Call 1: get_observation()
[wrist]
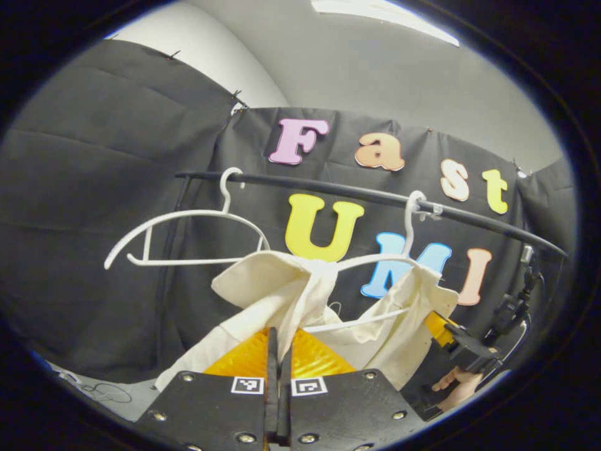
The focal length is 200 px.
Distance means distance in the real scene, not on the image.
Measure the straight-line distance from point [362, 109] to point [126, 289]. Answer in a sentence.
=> In the real scene, point [362, 109] and point [126, 289] are separated by 326.3 cm, point to point.
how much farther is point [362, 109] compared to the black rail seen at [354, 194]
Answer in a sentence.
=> Along the optical axis, point [362, 109] is offset behind the black rail seen at [354, 194] by 201.8 cm.
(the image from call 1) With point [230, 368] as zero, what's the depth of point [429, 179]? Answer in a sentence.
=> The depth of point [429, 179] exceeds that of point [230, 368] by 71.2 cm.
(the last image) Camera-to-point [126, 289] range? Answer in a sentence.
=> The estimated depth of point [126, 289] from the camera is 63.4 cm.
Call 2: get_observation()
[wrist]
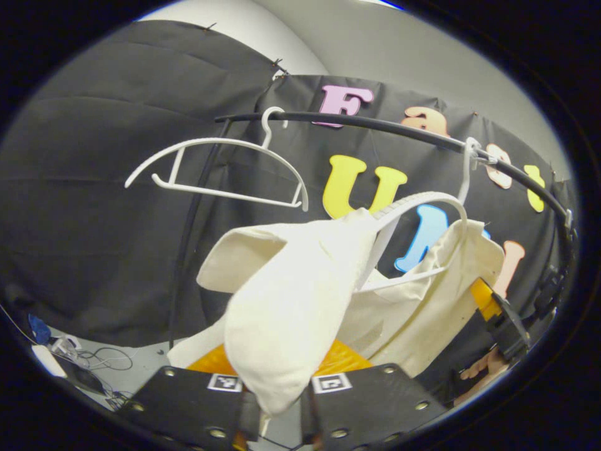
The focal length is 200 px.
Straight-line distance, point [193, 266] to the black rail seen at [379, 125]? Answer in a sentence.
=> The estimated distance from the black rail seen at [379, 125] to point [193, 266] is 112.8 cm.
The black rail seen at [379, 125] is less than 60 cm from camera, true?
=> yes
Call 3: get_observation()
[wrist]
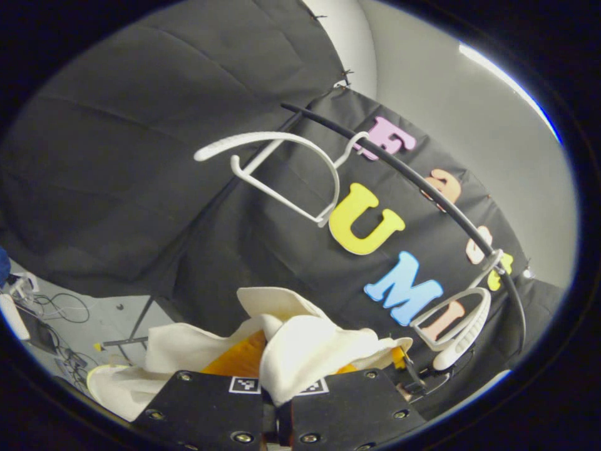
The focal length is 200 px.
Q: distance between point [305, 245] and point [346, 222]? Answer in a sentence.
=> The vector from point [305, 245] to point [346, 222] has a length of 23.8 cm.
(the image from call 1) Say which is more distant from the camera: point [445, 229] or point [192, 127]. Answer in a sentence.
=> Of point [445, 229] and point [192, 127], the one farther from the camera is point [192, 127].
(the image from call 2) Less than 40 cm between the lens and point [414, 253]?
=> no
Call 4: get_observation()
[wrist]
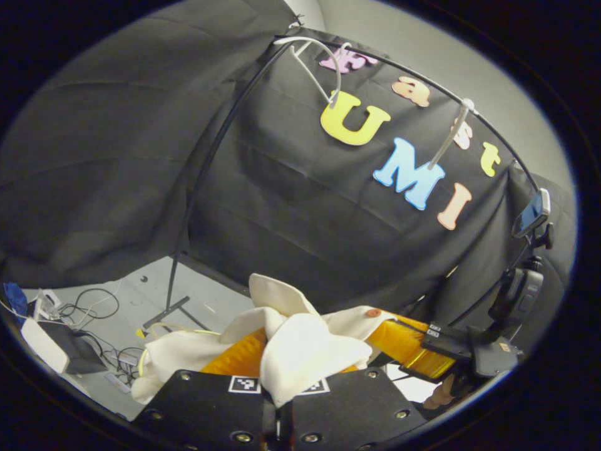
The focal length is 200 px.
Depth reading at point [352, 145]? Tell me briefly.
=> The z-distance from the camera to point [352, 145] is 91.6 cm.
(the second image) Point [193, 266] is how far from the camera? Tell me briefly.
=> The image puts point [193, 266] at a depth of 99.4 cm.
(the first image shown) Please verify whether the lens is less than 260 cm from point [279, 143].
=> yes
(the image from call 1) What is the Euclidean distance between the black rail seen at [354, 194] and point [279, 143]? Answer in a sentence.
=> The black rail seen at [354, 194] and point [279, 143] sit about 92.4 cm from each other.
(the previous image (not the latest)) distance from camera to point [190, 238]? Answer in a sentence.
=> The estimated depth of point [190, 238] from the camera is 100.1 cm.
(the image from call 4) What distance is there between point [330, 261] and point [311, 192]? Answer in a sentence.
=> Taking depth into account, point [330, 261] and point [311, 192] are 44.5 cm apart.
